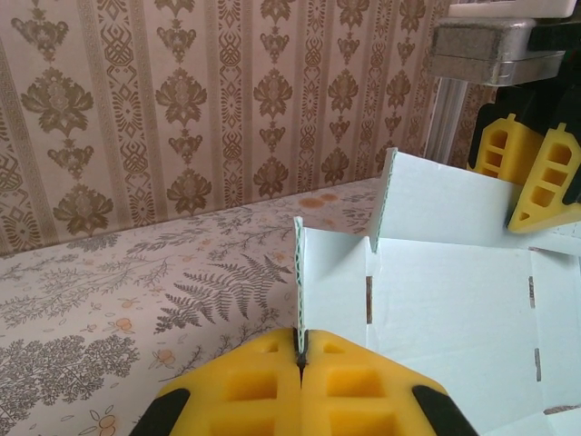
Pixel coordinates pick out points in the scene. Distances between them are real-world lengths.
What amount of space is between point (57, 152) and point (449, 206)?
0.440m

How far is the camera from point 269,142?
1.887 ft

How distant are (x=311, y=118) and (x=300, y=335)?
1.827ft

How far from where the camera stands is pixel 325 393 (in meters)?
0.062

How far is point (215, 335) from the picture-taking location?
1.030 ft

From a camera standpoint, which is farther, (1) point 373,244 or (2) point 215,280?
(2) point 215,280

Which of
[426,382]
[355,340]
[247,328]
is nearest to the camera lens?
[426,382]

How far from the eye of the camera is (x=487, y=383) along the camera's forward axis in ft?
0.632

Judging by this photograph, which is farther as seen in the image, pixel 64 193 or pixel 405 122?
pixel 405 122

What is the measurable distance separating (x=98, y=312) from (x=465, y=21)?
0.357 m

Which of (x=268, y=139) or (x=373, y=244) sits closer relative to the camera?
(x=373, y=244)

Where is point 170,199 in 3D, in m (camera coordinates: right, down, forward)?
(-0.182, -0.028, 0.521)

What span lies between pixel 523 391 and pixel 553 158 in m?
0.138

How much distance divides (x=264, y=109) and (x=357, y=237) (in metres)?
0.445

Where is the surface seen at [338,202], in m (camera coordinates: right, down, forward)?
(0.073, -0.027, 0.585)

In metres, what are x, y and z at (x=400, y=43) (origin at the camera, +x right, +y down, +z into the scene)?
(0.196, -0.320, 0.641)

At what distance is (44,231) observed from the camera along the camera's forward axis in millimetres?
445

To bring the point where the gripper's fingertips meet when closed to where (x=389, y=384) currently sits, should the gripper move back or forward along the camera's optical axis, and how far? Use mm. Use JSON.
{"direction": "back", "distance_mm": 30}

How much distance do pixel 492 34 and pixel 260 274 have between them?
12.50 inches

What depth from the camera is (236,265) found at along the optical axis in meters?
0.410

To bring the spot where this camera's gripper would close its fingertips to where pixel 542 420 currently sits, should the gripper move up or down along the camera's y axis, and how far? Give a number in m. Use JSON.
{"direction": "down", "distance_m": 0.087}

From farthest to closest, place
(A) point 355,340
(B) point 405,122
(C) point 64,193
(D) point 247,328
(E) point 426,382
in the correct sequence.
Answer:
(B) point 405,122 → (C) point 64,193 → (D) point 247,328 → (A) point 355,340 → (E) point 426,382

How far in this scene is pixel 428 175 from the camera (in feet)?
0.526

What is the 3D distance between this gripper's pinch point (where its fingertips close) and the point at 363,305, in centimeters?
6.0

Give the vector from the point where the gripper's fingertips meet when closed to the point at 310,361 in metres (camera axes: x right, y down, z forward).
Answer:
(0.002, -0.005, -0.021)

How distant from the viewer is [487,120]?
0.204 meters

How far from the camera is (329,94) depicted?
60.2 cm
